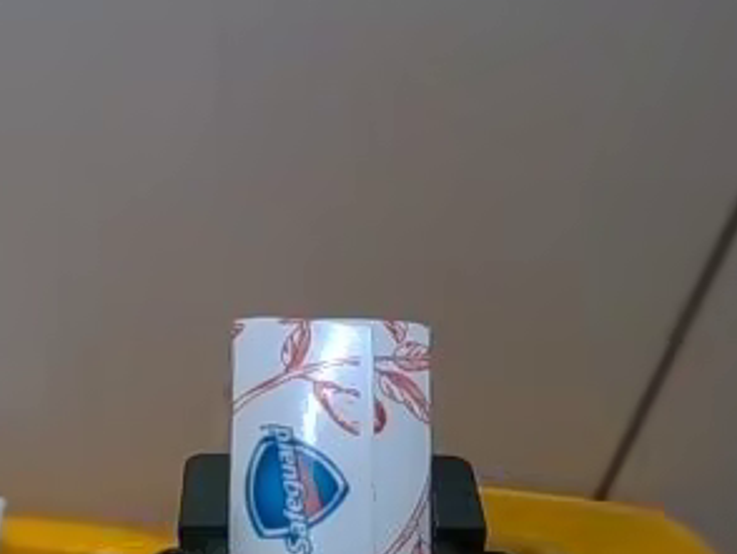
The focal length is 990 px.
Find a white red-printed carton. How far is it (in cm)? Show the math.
Location: (327, 394)
Edge pixels: (231, 505), (429, 505)
Span in pixels = 429 - 231 = 198 px
Real span ~ 3.2 cm
Distance from the camera = focal length * real span / span in pixels = 990 * 3.2 / 198 = 16.0 cm
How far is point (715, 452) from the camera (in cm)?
42.0
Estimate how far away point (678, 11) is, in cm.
31.2
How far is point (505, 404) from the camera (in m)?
0.409
